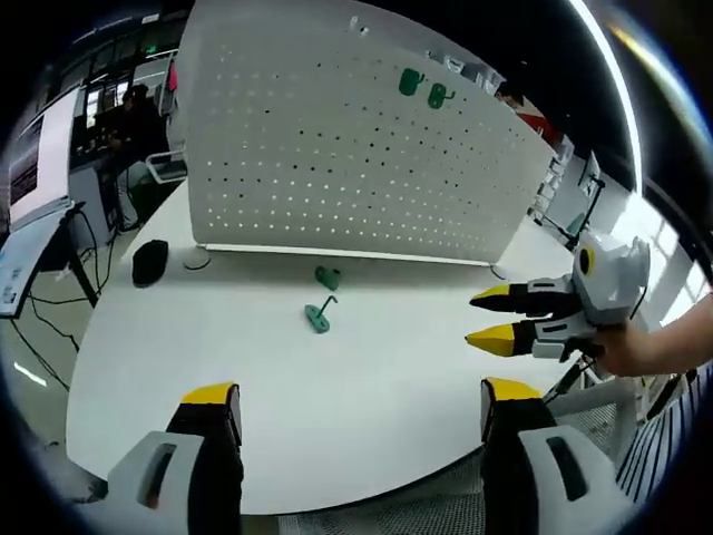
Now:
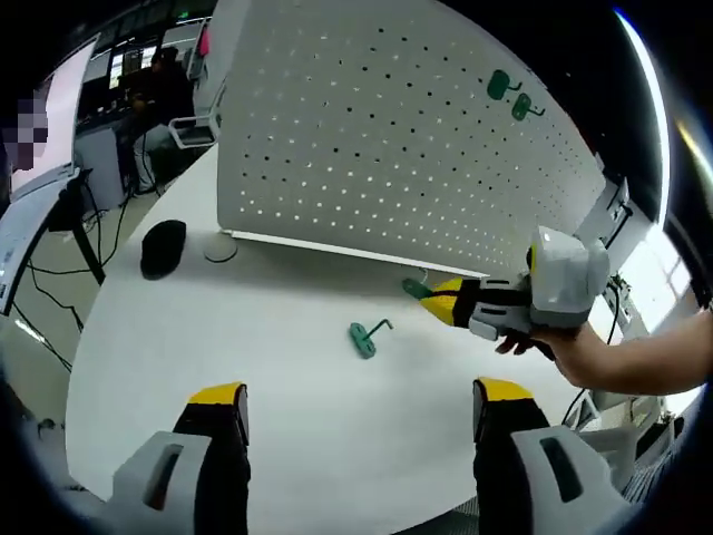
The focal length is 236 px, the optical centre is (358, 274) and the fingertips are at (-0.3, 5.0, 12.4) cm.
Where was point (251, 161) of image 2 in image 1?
[213, 183]
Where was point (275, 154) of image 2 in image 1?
[232, 175]
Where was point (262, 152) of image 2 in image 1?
[221, 174]
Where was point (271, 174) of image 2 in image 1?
[230, 192]
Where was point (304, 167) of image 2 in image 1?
[256, 183]
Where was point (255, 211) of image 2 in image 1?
[222, 224]
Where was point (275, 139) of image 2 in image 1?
[231, 163]
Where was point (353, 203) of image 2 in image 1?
[300, 207]
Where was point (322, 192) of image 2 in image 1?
[273, 201]
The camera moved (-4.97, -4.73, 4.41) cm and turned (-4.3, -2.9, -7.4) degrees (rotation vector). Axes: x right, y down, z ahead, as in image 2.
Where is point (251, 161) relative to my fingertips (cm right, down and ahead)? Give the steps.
Match in image 1: (213, 183)
Lens distortion: too large to triangulate
Estimated depth ≈ 23.6 cm
Right of the camera ≈ -12.7 cm
Down from the camera ≈ -13.4 cm
Offset = (right, down, depth) − fingertips = (-12.7, -13.4, 23.6) − (-0.3, 5.0, 12.4) = (-12.4, -18.4, 11.2) cm
Between the fingers? no
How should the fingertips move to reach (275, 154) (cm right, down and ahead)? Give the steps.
Match in image 1: (232, 175)
Lens distortion: too large to triangulate
Estimated depth ≈ 23.6 cm
Right of the camera ≈ -9.6 cm
Down from the camera ≈ -13.9 cm
Offset = (right, down, depth) − fingertips = (-9.6, -13.9, 23.6) − (-0.3, 5.0, 12.4) = (-9.3, -18.9, 11.2) cm
Between the fingers? no
